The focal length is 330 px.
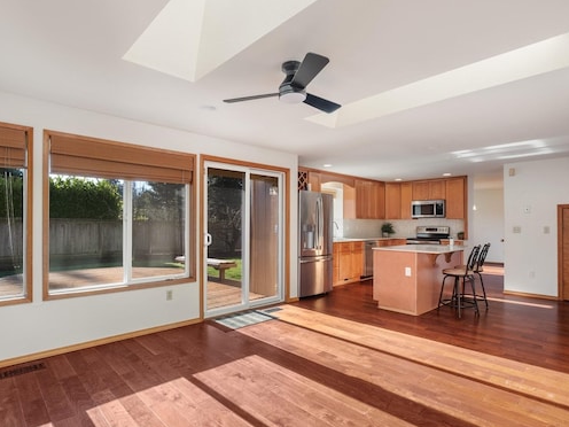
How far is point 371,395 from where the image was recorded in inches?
95.3

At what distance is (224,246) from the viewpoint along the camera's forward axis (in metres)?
4.61

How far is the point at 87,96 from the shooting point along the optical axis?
3018 millimetres

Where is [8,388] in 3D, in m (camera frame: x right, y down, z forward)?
(-2.14, 1.35, 2.42)

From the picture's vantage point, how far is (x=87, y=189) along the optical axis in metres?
3.44

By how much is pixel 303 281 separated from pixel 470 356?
2793 millimetres

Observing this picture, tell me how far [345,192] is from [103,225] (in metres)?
5.72

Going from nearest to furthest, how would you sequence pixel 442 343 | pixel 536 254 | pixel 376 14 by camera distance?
pixel 376 14, pixel 442 343, pixel 536 254

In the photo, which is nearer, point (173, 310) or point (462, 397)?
point (462, 397)

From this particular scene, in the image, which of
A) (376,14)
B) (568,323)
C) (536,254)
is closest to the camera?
(376,14)

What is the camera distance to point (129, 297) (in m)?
3.58

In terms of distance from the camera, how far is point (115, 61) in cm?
237

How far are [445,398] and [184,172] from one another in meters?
3.50

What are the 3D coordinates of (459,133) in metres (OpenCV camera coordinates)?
(2.16, -0.98, 4.25)

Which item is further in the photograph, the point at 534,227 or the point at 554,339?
the point at 534,227

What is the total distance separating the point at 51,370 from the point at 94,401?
2.66 feet

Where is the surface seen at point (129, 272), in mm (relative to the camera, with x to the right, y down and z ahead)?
(-1786, 679, 3697)

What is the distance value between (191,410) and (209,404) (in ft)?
0.43

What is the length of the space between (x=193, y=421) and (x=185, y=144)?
311 cm

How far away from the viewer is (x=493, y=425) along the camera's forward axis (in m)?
2.09

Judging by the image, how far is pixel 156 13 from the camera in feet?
6.14

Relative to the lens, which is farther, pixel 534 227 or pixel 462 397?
pixel 534 227

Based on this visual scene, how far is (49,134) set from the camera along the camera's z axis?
3.11 meters
